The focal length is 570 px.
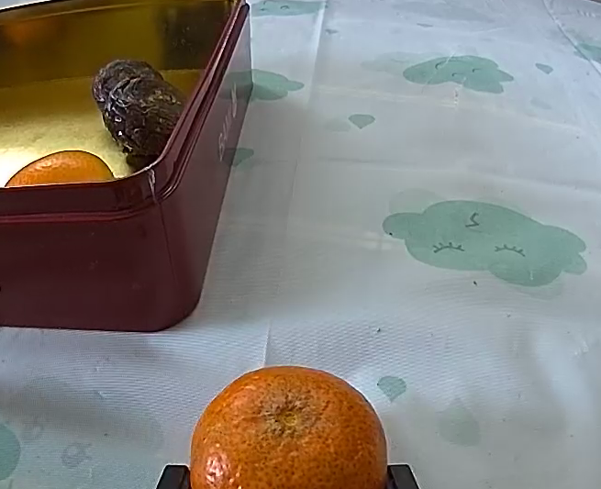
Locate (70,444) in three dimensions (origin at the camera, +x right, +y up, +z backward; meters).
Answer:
(-0.059, -0.050, -0.129)

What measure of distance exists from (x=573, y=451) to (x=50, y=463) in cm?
13.6

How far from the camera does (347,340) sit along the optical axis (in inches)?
6.15

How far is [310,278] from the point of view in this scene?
6.88 inches

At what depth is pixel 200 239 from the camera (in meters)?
0.168

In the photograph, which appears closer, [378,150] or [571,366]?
[571,366]

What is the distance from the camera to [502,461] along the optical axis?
5.01 inches

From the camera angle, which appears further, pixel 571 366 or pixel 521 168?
pixel 521 168

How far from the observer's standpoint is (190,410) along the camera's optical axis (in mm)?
138

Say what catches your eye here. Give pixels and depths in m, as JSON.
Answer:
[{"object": "tangerine", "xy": [288, 462], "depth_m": 0.097}, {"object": "tablecloth", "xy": [562, 360], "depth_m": 0.152}]

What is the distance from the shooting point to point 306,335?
0.516 ft

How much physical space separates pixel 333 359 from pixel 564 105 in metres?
0.218

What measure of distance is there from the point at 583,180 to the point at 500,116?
5.7cm

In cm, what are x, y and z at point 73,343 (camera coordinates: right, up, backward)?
(-6.6, -2.8, -15.4)

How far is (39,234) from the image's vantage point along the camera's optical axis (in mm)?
134

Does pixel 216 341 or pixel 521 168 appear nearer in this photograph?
pixel 216 341

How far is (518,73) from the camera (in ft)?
1.008

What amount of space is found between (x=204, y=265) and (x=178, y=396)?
0.047 meters
